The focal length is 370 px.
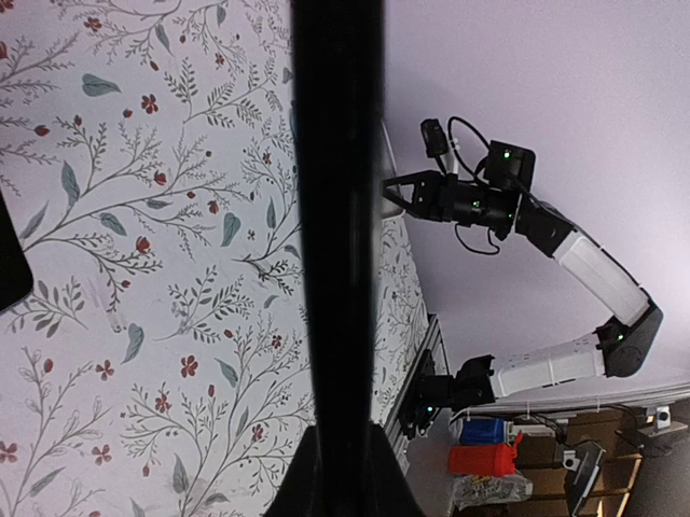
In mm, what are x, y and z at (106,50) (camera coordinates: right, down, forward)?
(-173, -149, 203)

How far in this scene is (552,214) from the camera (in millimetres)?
438

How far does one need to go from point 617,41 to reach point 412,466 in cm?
87.1

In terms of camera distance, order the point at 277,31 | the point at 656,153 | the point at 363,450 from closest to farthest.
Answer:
the point at 363,450
the point at 277,31
the point at 656,153

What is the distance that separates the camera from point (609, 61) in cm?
48.2

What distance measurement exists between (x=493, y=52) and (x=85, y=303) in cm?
70.6

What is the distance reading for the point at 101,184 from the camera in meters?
0.20

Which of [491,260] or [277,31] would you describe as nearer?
[277,31]

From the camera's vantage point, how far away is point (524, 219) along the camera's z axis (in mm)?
458

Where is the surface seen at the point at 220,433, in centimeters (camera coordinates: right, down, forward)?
(-9.6, 14.3, 25.7)

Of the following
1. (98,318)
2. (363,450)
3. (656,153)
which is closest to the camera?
(363,450)

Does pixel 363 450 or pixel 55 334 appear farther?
pixel 55 334

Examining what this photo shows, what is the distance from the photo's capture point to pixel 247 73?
346mm

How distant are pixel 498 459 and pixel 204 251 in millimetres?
853

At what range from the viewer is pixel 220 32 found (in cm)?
31.3

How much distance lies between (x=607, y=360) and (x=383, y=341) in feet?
1.16

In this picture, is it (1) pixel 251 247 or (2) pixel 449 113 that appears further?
(2) pixel 449 113

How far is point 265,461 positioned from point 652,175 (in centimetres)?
77.4

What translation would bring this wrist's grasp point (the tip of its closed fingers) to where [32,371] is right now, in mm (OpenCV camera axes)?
(-170, 13, 52)

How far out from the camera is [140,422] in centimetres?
20.0

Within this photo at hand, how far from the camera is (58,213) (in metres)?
0.17

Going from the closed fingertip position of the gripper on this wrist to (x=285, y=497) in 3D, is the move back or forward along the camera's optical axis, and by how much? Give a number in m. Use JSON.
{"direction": "back", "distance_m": 0.034}

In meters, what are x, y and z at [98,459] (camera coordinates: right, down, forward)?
(-0.149, 0.126, 0.166)

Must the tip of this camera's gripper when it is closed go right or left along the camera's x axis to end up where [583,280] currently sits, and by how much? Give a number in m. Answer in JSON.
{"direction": "right", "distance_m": 0.342}

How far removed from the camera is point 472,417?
0.85 m

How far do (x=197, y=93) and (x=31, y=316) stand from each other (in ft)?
0.74

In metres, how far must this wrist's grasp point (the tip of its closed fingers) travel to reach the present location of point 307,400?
0.29
